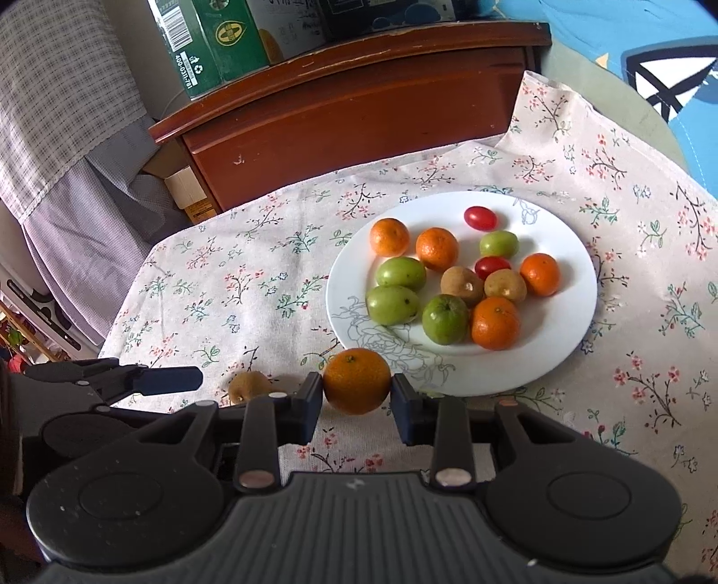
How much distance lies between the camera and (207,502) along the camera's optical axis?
0.046m

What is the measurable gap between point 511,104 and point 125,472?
448 mm

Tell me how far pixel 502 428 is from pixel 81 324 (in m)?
0.853

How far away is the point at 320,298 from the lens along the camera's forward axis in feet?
0.906

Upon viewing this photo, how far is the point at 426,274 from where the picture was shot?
0.233 metres

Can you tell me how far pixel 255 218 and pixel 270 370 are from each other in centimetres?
23.2

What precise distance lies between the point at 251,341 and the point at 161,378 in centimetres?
8.2

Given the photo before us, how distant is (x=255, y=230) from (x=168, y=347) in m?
0.171

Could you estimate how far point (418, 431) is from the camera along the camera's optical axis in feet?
0.308

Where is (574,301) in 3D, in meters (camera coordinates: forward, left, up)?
(0.189, -0.148, 0.000)

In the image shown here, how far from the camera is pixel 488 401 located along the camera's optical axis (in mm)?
177

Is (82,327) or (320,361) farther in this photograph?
(82,327)

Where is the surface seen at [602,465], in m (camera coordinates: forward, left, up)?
(0.050, -0.053, -0.035)

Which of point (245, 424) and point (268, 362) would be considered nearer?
point (245, 424)

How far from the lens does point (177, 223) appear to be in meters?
0.587

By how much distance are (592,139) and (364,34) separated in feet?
1.436

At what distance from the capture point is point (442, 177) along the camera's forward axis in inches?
13.69

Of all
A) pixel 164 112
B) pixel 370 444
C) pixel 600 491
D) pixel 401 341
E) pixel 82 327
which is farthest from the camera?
pixel 164 112

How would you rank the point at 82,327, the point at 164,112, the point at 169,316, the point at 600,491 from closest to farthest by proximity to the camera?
the point at 600,491
the point at 169,316
the point at 82,327
the point at 164,112

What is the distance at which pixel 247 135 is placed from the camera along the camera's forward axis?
354mm

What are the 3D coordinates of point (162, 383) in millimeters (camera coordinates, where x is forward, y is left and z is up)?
(201, 134, -57)

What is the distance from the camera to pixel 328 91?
0.318m

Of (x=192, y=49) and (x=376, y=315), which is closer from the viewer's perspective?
(x=376, y=315)
